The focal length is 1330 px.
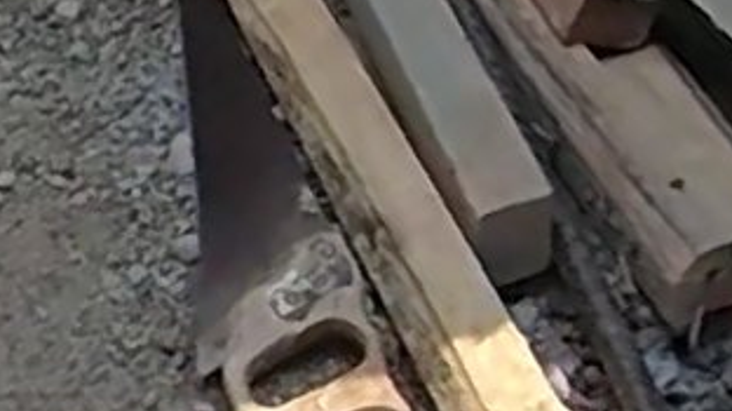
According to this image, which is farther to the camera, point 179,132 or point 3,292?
point 179,132

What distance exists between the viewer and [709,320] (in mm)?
757

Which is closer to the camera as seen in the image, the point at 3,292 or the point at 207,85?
the point at 3,292

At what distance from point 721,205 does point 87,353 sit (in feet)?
1.205

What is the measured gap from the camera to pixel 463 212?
2.498 feet

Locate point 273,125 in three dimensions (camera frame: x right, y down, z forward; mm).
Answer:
(-61, -52, 873)

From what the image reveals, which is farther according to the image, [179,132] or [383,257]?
[179,132]

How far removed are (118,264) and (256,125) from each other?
143 millimetres

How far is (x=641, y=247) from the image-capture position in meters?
0.756

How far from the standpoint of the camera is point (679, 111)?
83.4 centimetres

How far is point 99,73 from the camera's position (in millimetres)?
916

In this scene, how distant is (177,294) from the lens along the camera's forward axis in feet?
2.561

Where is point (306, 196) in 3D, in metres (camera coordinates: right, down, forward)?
(-0.037, -0.006, 0.818)

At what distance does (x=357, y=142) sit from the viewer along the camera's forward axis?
81.7 cm

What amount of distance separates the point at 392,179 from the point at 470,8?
16.8cm

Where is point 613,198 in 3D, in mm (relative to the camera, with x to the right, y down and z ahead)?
(142, -4, 779)

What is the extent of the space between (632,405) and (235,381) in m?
0.213

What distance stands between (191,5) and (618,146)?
34.3cm

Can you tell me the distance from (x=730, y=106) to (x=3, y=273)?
1.488ft

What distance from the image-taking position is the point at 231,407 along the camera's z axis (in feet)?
2.356

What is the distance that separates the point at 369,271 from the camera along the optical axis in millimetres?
776
